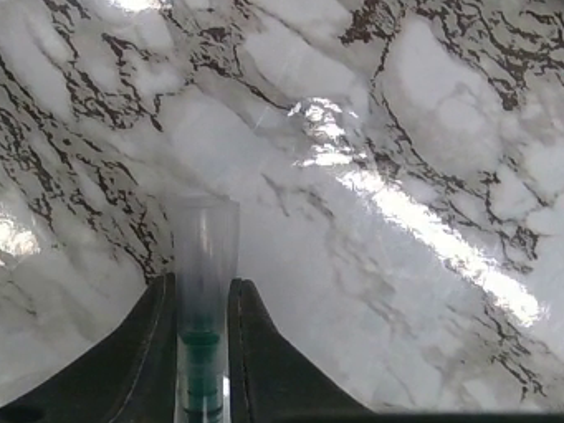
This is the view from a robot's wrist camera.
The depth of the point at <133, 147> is 14.2 cm.
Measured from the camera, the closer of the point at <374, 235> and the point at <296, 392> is the point at <296, 392>.
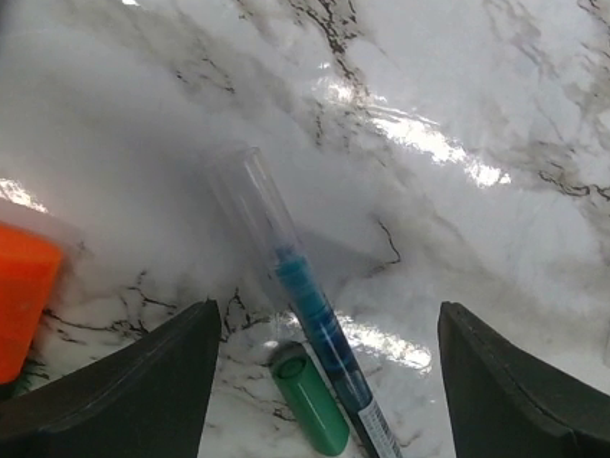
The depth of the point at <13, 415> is 8.0 cm.
